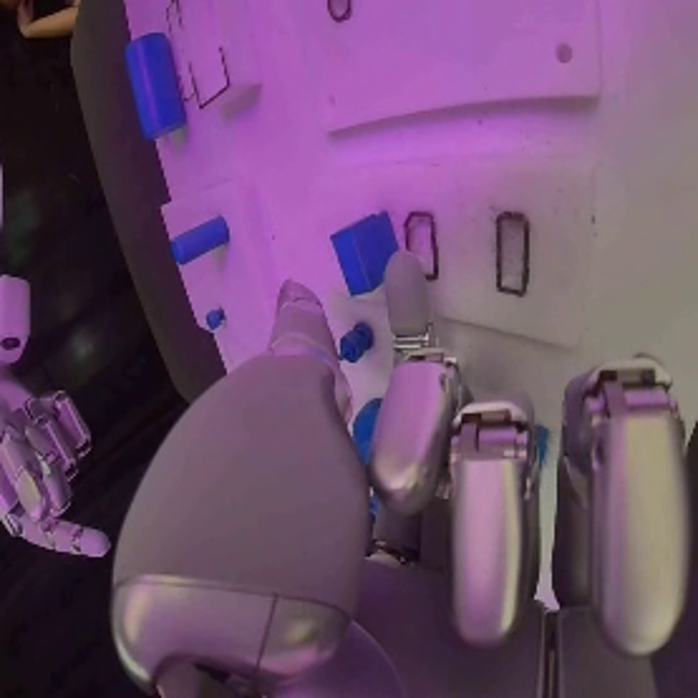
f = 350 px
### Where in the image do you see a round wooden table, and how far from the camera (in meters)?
There isn't a round wooden table in this view.

